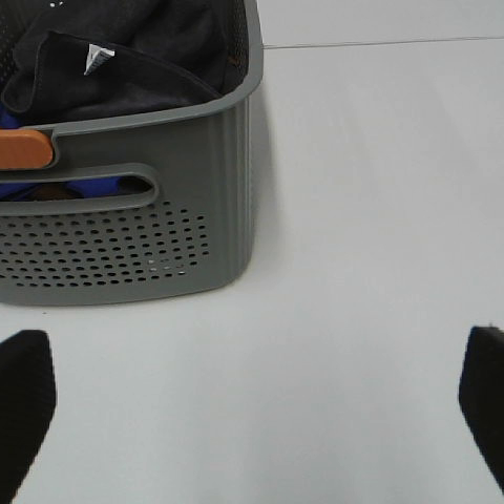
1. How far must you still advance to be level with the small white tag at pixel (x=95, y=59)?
370 mm more.
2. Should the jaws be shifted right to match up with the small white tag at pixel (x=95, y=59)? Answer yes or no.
no
